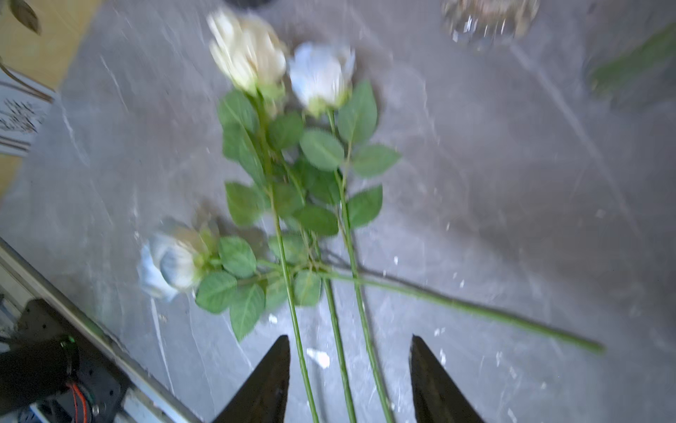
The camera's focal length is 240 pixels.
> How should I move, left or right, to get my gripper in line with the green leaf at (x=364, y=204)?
right
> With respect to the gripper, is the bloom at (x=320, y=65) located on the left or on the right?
left
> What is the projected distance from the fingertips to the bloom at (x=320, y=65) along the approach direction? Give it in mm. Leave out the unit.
193
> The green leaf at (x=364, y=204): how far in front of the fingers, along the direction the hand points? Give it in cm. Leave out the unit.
16.8
